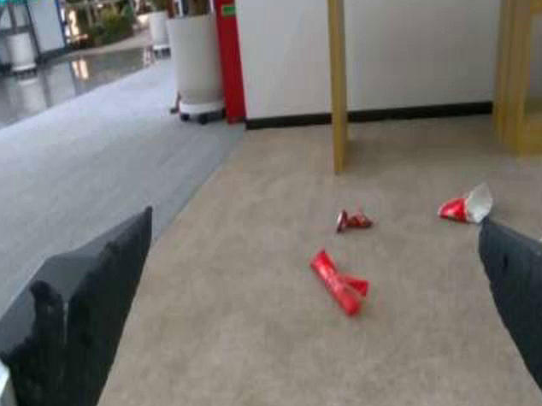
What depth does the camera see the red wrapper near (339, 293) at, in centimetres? The red wrapper near (339, 293) sits about 95.8 cm away.
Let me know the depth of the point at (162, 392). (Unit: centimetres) I'd say 82.3 cm.
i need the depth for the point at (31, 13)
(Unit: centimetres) I'd estimate 668.2 cm.
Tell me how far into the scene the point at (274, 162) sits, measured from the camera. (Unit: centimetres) I'd say 180.4 cm.
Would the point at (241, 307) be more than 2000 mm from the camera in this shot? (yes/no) no
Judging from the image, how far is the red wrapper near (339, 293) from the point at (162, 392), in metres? About 0.419 m, straight-line.
